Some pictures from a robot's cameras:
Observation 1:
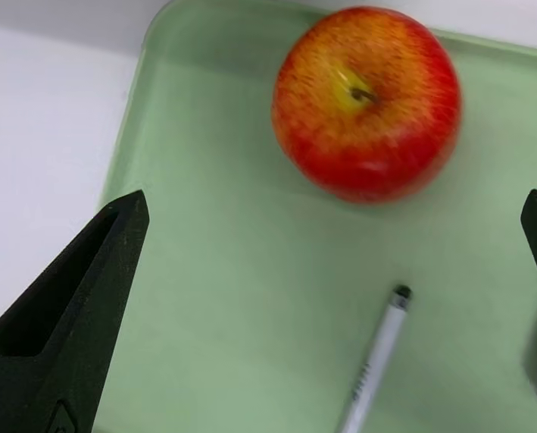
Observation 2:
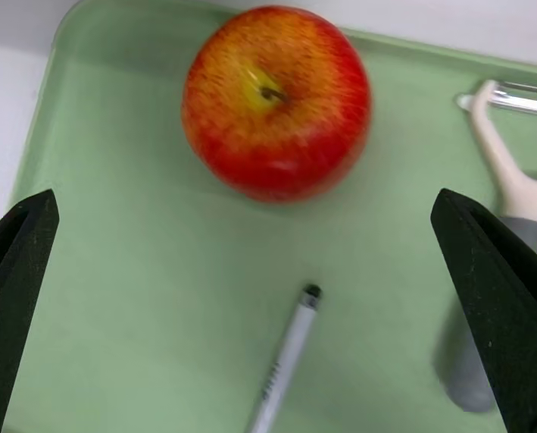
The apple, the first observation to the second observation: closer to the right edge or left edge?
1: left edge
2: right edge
1

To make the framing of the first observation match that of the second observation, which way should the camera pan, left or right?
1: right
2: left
1

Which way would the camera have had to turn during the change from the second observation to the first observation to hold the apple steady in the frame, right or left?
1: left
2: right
2

